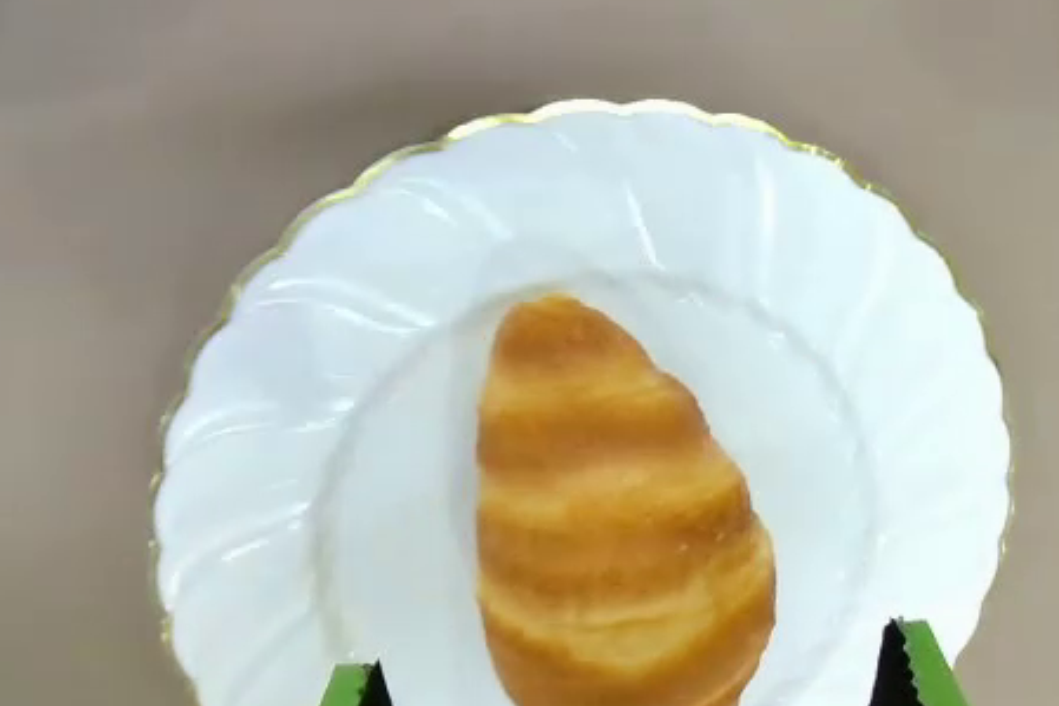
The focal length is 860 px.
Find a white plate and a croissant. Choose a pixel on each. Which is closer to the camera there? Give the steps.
White plate: at (774, 284), depth ≈ 19.3 cm
Croissant: at (626, 570), depth ≈ 17.3 cm
Compare the depths: 17.3 < 19.3
Closer: croissant
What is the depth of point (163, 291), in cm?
18.4
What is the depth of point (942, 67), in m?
0.194
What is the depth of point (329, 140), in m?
0.180
